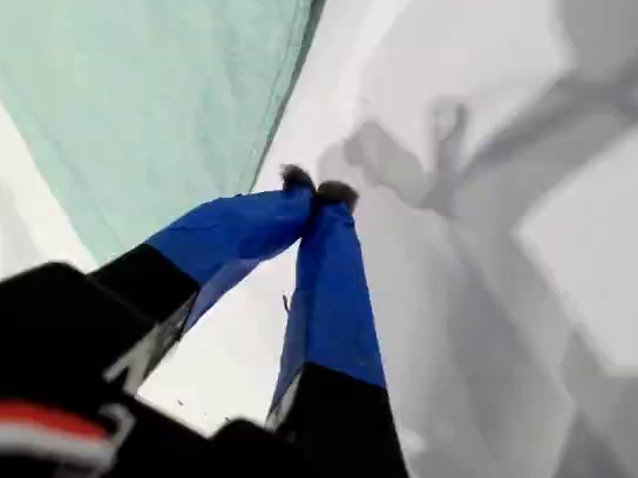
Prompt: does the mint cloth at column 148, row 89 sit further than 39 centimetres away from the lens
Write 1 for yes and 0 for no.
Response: 0

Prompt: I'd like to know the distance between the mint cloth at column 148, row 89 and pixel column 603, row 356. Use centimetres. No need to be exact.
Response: 20

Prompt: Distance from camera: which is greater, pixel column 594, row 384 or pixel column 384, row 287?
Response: pixel column 384, row 287

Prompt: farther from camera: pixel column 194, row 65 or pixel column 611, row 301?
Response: pixel column 194, row 65

